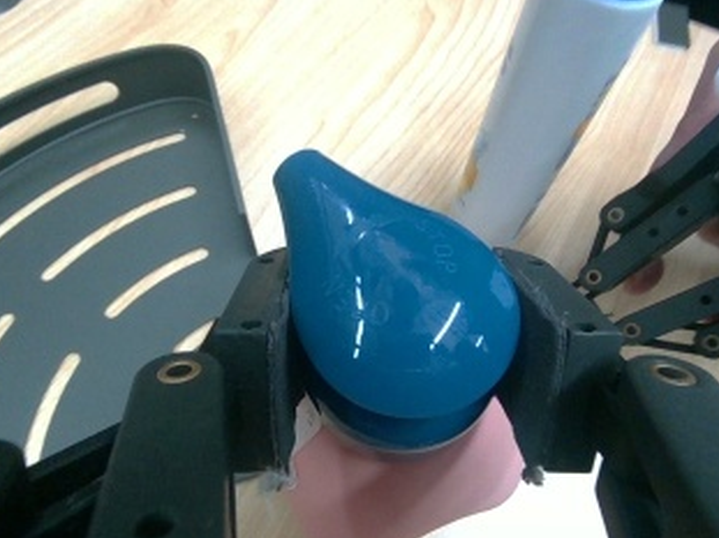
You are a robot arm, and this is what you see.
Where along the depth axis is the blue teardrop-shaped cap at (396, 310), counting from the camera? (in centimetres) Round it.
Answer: 8 centimetres.
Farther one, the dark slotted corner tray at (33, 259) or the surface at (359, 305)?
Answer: The dark slotted corner tray at (33, 259).
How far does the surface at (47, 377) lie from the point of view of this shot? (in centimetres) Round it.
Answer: 22 centimetres.
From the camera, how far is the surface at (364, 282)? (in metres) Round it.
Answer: 0.08 metres.
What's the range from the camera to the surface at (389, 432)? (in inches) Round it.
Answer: 3 inches.
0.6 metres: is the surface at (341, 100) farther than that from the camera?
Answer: No.
